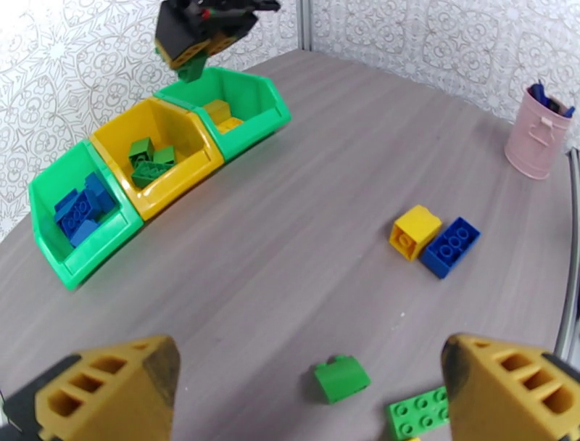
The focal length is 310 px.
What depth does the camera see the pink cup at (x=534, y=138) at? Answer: 0.320 m
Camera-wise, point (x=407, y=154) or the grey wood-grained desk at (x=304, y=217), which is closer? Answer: the grey wood-grained desk at (x=304, y=217)
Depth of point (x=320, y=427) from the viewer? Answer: 0.183 m
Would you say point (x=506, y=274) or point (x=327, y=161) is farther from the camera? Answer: point (x=327, y=161)
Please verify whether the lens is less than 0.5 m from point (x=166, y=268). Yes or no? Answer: yes
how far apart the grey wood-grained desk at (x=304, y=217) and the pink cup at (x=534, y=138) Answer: 0.343 m
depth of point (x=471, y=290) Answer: 0.252 m
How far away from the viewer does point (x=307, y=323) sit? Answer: 0.244 m
